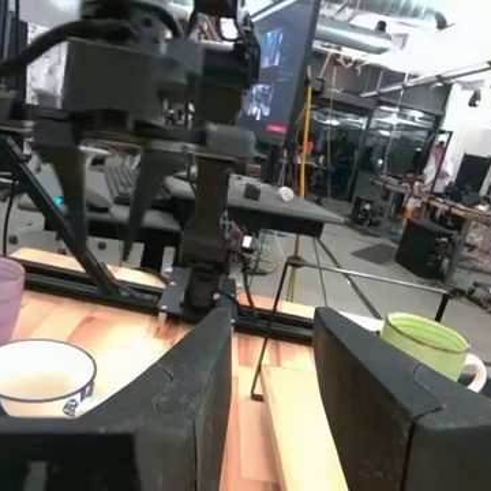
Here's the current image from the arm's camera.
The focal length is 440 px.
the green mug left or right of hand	right
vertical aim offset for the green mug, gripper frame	0.185 m down
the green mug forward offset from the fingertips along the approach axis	0.278 m
